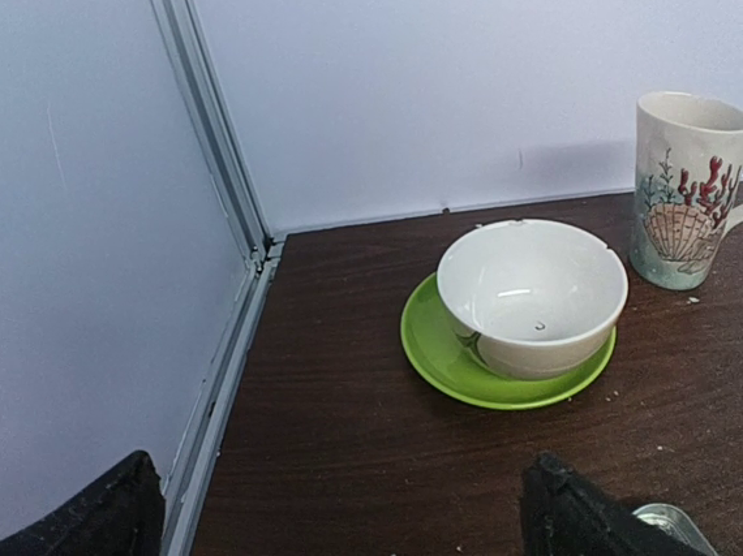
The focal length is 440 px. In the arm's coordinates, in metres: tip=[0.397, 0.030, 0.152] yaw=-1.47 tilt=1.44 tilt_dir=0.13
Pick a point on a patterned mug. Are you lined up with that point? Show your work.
Patterned mug: at (688, 146)
Spot straight below the gripper: below the image
Offset right in the image ~ 0.229 m
Offset up in the image ~ 0.171 m
Image right, in the arm's axes = (cos(yaw), sin(yaw)) = (cos(-1.47), sin(-1.47)) = (0.101, -0.995)
Image up, in the arm's axes = (-sin(yaw), cos(yaw)) = (0.995, 0.101)
Move = offset right * image right + offset up * image up = 0.229 * (0.101, -0.995) + 0.171 * (0.995, 0.101) = (0.193, -0.211) m
Target = tip + move = (0.397, 0.030) + (0.193, -0.211) = (0.590, -0.181) m
Length of the move = sqrt(0.193**2 + (-0.211)**2) = 0.286 m
Lined up (within 0.02 m)? 0.286 >= 0.02, so no
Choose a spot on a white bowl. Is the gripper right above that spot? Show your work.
White bowl: at (532, 289)
Spot straight below the gripper: below the image
Offset right in the image ~ 0.116 m
Offset up in the image ~ 0.183 m
Image right, in the arm's axes = (cos(yaw), sin(yaw)) = (cos(-1.47), sin(-1.47)) = (0.101, -0.995)
Image up, in the arm's axes = (-sin(yaw), cos(yaw)) = (0.995, 0.101)
Move = offset right * image right + offset up * image up = 0.116 * (0.101, -0.995) + 0.183 * (0.995, 0.101) = (0.194, -0.097) m
Target = tip + move = (0.397, 0.030) + (0.194, -0.097) = (0.591, -0.067) m
Length of the move = sqrt(0.194**2 + (-0.097)**2) = 0.217 m
Lined up (within 0.02 m)? 0.217 >= 0.02, so no
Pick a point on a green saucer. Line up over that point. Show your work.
Green saucer: at (437, 354)
Spot straight below the gripper: below the image
Offset right in the image ~ 0.040 m
Offset up in the image ~ 0.155 m
Image right, in the arm's axes = (cos(yaw), sin(yaw)) = (cos(-1.47), sin(-1.47)) = (0.101, -0.995)
Image up, in the arm's axes = (-sin(yaw), cos(yaw)) = (0.995, 0.101)
Move = offset right * image right + offset up * image up = 0.040 * (0.101, -0.995) + 0.155 * (0.995, 0.101) = (0.158, -0.024) m
Target = tip + move = (0.397, 0.030) + (0.158, -0.024) = (0.555, 0.006) m
Length of the move = sqrt(0.158**2 + (-0.024)**2) = 0.160 m
Lined up to begin with (within 0.02 m)? 0.160 >= 0.02, so no
